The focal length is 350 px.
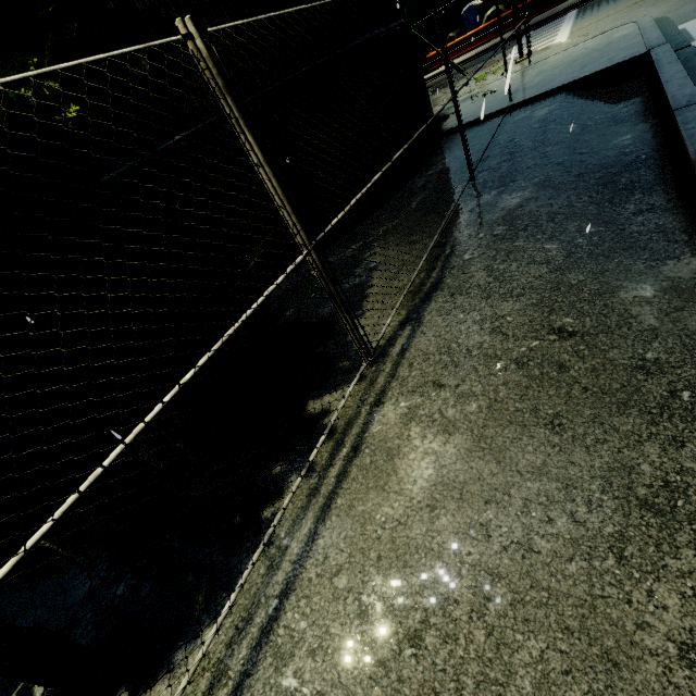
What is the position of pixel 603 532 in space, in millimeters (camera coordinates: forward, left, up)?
(2074, -1520, -1099)

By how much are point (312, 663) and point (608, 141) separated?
8475mm

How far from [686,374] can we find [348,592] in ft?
9.71

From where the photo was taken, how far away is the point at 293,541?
2.75 m

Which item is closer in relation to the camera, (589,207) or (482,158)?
(589,207)

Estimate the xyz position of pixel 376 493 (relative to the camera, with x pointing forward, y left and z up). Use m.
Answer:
(2.74, -0.23, -1.14)

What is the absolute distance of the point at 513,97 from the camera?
392 inches

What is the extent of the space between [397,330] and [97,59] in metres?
3.35

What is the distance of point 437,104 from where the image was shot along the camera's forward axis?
51.9ft

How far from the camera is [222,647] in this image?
7.80 feet

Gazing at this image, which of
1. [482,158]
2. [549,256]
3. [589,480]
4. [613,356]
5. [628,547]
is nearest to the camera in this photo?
[628,547]

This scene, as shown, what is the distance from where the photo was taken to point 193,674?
2.24 m

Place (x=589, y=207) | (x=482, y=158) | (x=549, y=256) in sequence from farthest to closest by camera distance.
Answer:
(x=482, y=158)
(x=589, y=207)
(x=549, y=256)

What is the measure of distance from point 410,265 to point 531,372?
9.20ft

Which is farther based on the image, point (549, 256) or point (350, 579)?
point (549, 256)

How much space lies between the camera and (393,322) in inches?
173

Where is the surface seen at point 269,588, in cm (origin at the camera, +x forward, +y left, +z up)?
(254, 58, -176)

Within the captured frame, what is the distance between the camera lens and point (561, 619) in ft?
6.25

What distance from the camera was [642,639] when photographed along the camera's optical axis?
1.78m

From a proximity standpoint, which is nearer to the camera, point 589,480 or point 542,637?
point 542,637

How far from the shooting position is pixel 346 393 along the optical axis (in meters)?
3.79

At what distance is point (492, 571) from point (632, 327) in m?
2.44

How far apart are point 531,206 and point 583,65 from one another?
7.66 metres
